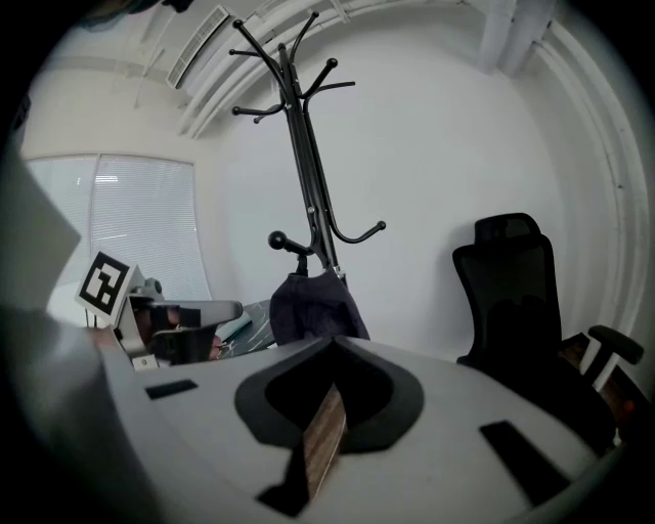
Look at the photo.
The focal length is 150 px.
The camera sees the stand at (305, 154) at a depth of 26.5 centimetres.
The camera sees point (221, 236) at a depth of 147.3 centimetres.
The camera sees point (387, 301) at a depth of 86.8 centimetres.
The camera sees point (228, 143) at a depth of 132.0 centimetres.
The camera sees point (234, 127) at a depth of 126.3 centimetres.
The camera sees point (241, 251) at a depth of 135.4 centimetres.
